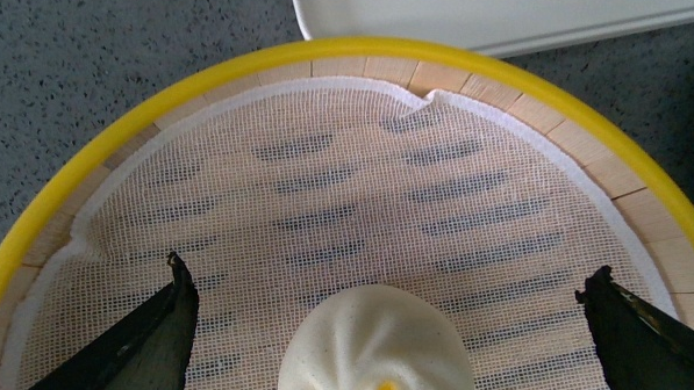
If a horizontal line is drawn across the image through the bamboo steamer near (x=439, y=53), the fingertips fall below it.
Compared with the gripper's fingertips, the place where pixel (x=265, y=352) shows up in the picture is lower.
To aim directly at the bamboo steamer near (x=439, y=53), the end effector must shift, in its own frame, up.
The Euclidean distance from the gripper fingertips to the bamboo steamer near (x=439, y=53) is 80mm.
